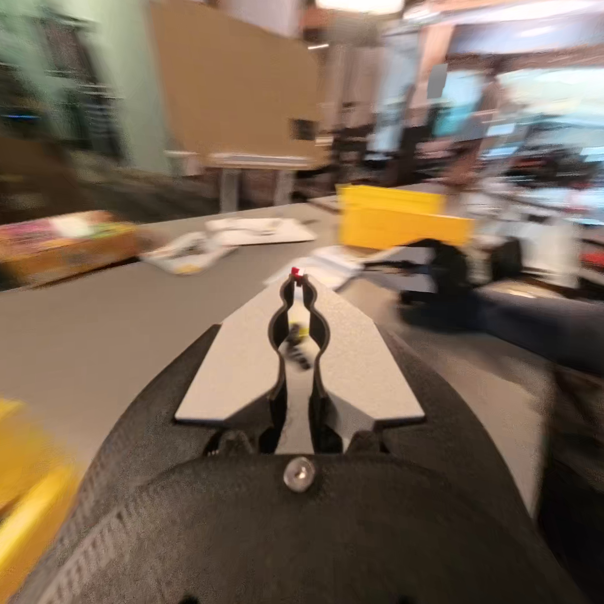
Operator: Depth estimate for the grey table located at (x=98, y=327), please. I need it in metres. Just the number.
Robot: 0.311
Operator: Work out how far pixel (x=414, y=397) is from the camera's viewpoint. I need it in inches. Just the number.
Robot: 2.7
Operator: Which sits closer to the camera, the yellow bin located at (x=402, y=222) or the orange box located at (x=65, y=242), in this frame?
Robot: orange box
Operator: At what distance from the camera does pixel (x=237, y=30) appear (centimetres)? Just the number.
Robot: 45.1
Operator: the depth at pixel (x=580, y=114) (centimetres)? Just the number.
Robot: 426.8
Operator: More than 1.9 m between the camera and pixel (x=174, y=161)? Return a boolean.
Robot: True
